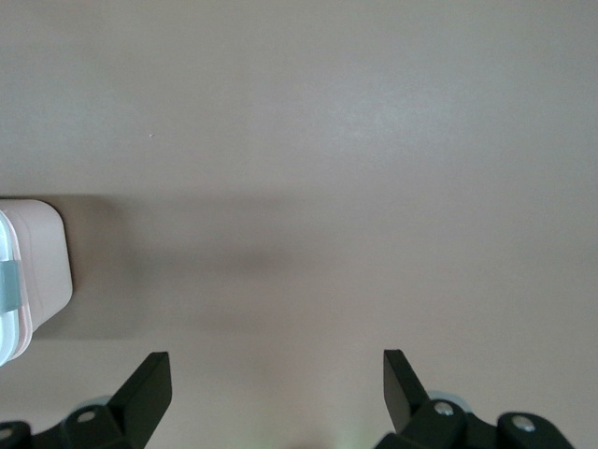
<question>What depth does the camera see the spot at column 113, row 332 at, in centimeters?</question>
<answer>65.0</answer>
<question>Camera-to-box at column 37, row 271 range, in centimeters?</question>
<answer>52.7</answer>
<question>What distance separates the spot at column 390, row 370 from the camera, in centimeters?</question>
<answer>16.1</answer>
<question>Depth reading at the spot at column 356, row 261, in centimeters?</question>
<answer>60.0</answer>
